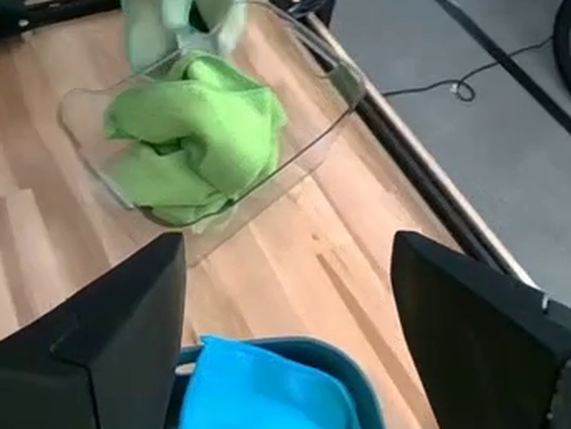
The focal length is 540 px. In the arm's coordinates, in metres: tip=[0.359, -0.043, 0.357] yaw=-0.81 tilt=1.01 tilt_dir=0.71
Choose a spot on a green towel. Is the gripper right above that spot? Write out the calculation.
Green towel: pixel (204, 118)
Spot straight below the gripper: below the image
Error right in the image: about -0.027 m
Error up in the image: about 0.227 m
Image right, in the arm's axes = (cos(yaw), sin(yaw)) = (cos(-0.81), sin(-0.81)) = (0.689, -0.724)
Image up, in the arm's axes = (-sin(yaw), cos(yaw)) = (0.724, 0.689)
Move = error right * image right + error up * image up = -0.027 * (0.689, -0.724) + 0.227 * (0.724, 0.689) = (0.146, 0.176) m
Target = tip + move = (0.359, -0.043) + (0.146, 0.176) = (0.505, 0.133) m
Length of the move = sqrt(0.146^2 + 0.176^2) = 0.229 m
Lined up (within 0.02 m)? 0.229 >= 0.02, so no
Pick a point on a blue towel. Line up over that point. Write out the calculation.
Blue towel: pixel (266, 409)
Spot straight below the gripper: below the image
Error right in the image: about 0.023 m
Error up in the image: about 0.029 m
Image right, in the arm's axes = (cos(yaw), sin(yaw)) = (cos(-0.81), sin(-0.81)) = (0.689, -0.724)
Image up, in the arm's axes = (-sin(yaw), cos(yaw)) = (0.724, 0.689)
Move = error right * image right + error up * image up = 0.023 * (0.689, -0.724) + 0.029 * (0.724, 0.689) = (0.037, 0.003) m
Target = tip + move = (0.359, -0.043) + (0.037, 0.003) = (0.396, -0.040) m
Length of the move = sqrt(0.037^2 + 0.003^2) = 0.037 m
Lined up already (within 0.02 m)? 0.037 >= 0.02, so no
